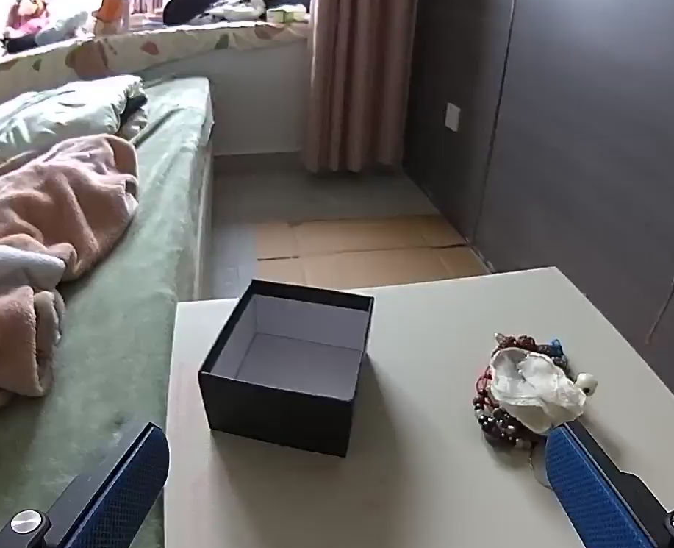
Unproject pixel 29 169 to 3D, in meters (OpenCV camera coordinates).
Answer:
(-0.418, -0.145, 0.501)

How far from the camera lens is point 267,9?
1.618m

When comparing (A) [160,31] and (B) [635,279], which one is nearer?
(B) [635,279]

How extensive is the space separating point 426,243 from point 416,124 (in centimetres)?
60.0

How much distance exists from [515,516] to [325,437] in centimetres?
14.0

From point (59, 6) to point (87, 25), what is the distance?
32.9cm

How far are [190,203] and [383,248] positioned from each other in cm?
77.2

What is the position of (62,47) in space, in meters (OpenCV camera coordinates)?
(-1.092, -0.904, 1.385)

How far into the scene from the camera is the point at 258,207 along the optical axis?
63.53 inches

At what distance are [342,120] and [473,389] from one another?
149.8 cm

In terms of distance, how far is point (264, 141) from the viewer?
1817 mm

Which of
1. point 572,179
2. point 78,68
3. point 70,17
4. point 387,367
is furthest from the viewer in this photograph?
point 70,17

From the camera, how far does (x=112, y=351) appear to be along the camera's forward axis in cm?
36.4

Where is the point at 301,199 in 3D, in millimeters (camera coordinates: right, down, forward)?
(-132, -276, 1668)

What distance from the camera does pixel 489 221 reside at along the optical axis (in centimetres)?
128.7

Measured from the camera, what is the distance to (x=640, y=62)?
645mm

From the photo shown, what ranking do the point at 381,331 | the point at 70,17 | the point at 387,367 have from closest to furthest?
1. the point at 387,367
2. the point at 381,331
3. the point at 70,17

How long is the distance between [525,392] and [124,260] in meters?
0.440

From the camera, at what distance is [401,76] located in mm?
1655

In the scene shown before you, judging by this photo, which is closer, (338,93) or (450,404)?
(450,404)

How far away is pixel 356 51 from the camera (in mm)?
1535

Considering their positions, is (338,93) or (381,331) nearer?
(381,331)

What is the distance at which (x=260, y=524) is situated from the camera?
246 mm
